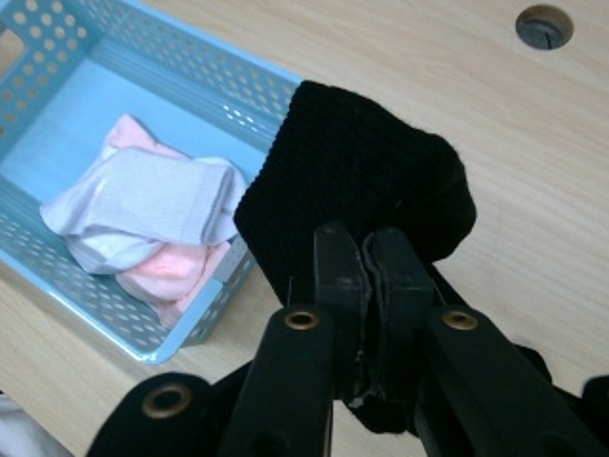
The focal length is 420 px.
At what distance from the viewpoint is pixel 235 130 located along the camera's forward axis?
37.6 centimetres

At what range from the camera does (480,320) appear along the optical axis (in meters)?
0.070

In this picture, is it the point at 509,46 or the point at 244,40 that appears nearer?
the point at 509,46

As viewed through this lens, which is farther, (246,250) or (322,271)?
(246,250)

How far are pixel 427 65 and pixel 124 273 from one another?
1.034 feet

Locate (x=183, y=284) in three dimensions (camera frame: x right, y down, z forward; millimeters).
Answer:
(-93, 44, 325)

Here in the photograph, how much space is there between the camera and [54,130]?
0.403m

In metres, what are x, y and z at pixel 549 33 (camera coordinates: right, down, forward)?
(0.222, -0.177, 0.364)

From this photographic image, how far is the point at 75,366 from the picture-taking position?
1.117 ft

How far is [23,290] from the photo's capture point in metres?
0.365

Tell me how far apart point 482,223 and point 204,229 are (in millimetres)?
219

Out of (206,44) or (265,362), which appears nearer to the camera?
(265,362)

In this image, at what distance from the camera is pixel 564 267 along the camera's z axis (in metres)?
0.307

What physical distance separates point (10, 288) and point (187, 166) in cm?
19.2

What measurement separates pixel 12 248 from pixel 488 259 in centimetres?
34.9

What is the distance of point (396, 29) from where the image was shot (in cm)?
38.3

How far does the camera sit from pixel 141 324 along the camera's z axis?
0.302 meters

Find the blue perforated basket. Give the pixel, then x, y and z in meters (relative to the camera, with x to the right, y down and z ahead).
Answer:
(19, 240), at (-0.218, 0.009, 0.323)

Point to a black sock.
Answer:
[354,176]
